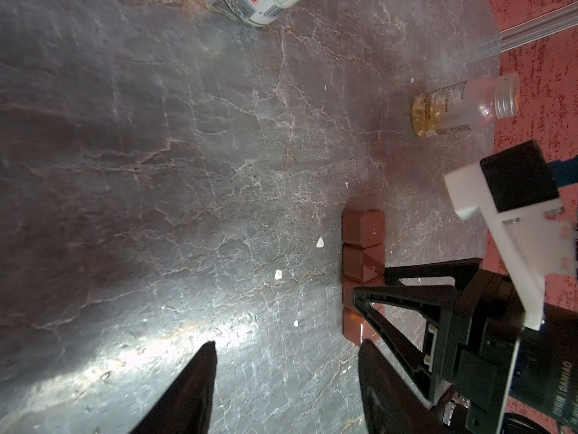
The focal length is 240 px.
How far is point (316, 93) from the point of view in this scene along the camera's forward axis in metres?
0.20

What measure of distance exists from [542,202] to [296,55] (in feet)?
0.57

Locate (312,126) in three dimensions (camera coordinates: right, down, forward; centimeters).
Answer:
(1.9, -6.8, 19.6)

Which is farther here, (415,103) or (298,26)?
(415,103)

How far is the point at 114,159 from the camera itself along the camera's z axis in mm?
113

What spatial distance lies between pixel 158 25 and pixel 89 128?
0.199 ft

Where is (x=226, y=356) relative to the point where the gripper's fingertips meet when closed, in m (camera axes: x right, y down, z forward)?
(-0.038, 0.032, 0.062)

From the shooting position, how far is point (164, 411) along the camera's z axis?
0.06 meters

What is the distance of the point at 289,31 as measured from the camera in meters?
0.18

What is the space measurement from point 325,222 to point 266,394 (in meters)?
0.13

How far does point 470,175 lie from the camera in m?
0.14

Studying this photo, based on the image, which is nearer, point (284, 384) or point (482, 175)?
point (482, 175)

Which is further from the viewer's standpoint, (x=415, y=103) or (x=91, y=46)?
(x=415, y=103)

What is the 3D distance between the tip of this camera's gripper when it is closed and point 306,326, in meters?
0.11

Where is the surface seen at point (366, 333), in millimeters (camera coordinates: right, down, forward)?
(70, 98, 221)

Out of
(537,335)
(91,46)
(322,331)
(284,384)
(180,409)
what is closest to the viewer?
(180,409)

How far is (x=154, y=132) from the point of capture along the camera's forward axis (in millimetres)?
124

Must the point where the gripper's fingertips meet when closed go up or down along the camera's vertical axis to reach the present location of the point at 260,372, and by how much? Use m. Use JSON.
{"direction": "down", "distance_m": 0.053}

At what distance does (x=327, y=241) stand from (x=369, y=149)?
105 millimetres

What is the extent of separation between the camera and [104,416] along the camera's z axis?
0.12 metres

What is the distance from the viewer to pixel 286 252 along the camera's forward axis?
0.18 meters

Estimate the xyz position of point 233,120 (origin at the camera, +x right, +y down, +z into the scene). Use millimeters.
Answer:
(-34, -56, 152)

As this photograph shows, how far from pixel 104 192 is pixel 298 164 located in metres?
0.12

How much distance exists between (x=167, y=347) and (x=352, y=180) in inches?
7.47

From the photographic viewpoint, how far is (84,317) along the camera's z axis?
109mm

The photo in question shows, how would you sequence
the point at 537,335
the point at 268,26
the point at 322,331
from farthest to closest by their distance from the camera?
1. the point at 322,331
2. the point at 268,26
3. the point at 537,335

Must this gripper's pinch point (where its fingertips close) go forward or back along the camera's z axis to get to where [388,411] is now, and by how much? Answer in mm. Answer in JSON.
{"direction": "back", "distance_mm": 25}
